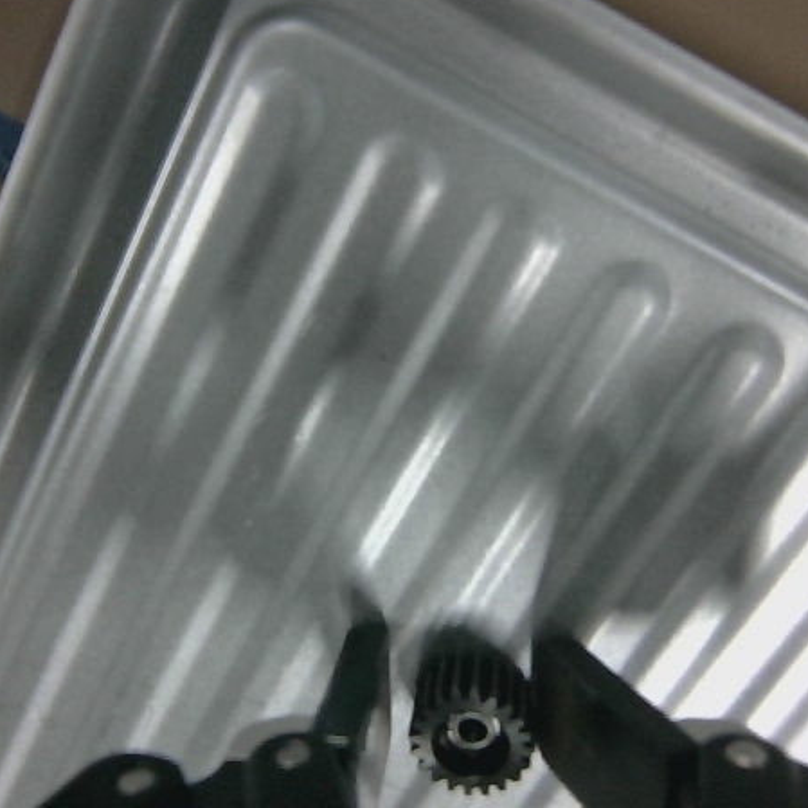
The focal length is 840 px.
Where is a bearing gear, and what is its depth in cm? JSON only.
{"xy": [468, 731], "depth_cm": 14.5}
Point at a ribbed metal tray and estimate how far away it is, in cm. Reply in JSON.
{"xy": [402, 281], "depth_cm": 13.2}
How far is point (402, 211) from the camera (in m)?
0.13
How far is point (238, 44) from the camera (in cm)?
12.5
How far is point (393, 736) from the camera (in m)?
0.16
